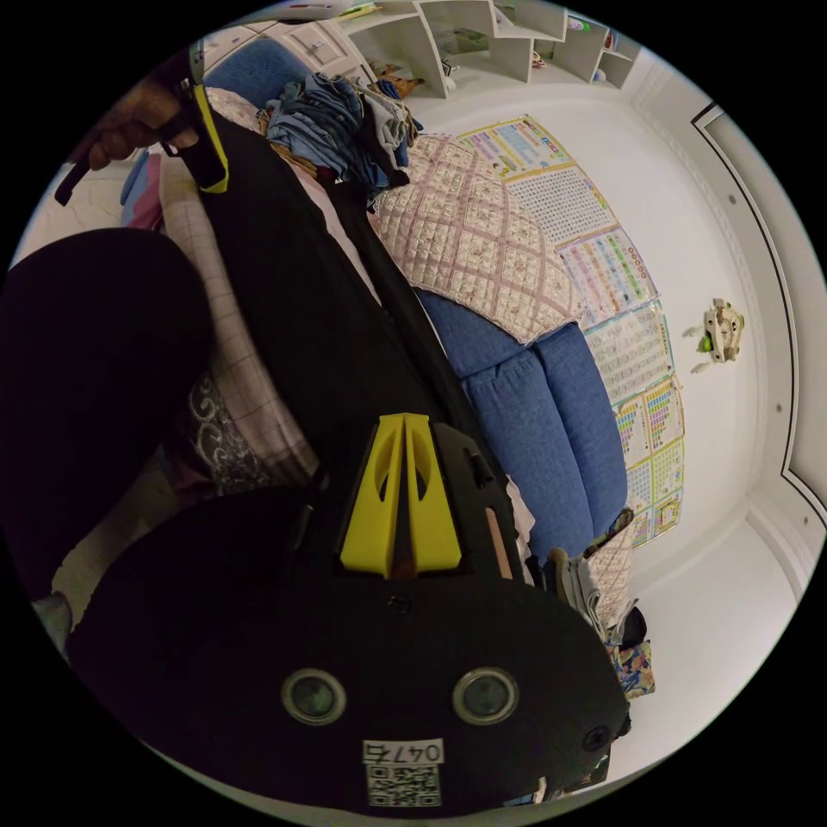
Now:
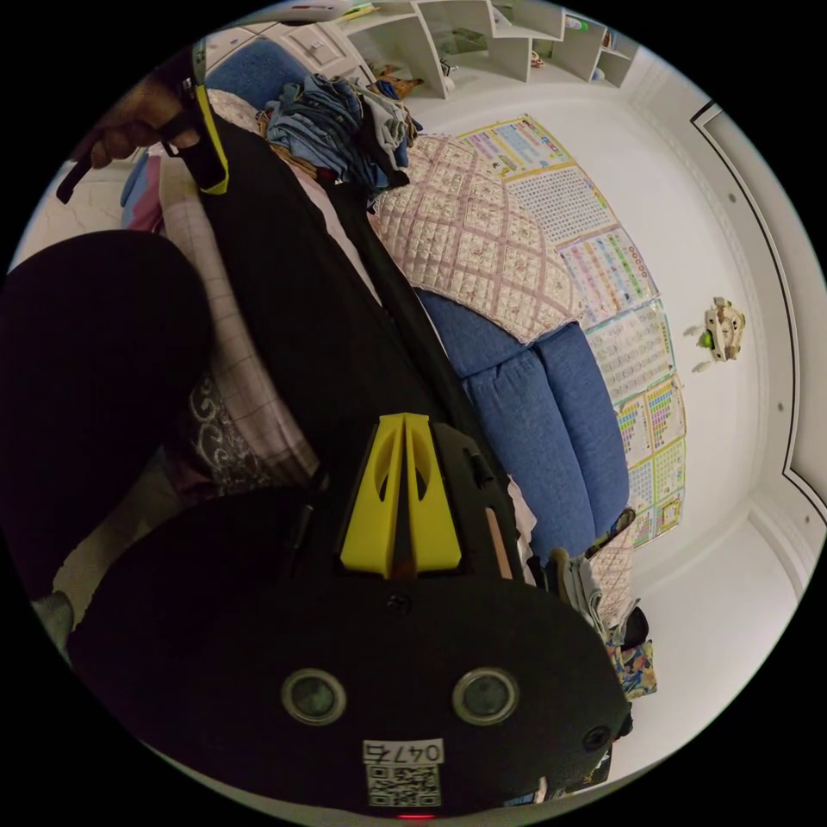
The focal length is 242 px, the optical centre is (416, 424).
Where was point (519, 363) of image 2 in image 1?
[518, 364]
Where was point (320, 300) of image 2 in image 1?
[319, 299]
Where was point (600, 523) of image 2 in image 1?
[599, 523]
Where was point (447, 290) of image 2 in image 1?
[446, 290]
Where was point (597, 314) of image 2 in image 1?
[596, 314]
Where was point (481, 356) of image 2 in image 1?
[481, 356]
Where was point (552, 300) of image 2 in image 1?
[551, 300]
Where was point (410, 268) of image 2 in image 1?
[410, 268]
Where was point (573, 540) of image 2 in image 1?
[571, 540]
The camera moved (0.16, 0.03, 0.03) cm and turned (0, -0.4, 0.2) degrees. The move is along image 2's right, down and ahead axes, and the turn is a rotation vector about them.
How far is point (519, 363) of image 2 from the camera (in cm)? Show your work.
Same point in image 1: (518, 364)
Lens distortion: small
Without the rotation = (518, 364) rotated by (0, 0.4, -0.2) degrees = (520, 363)
Parallax in x = 520 - 519 = 1 px, too small to triangulate
Depth by eye ~ 115.8 cm
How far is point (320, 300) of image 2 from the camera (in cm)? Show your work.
Same point in image 1: (319, 299)
Lens distortion: too large to triangulate
Depth by eye ~ 35.0 cm
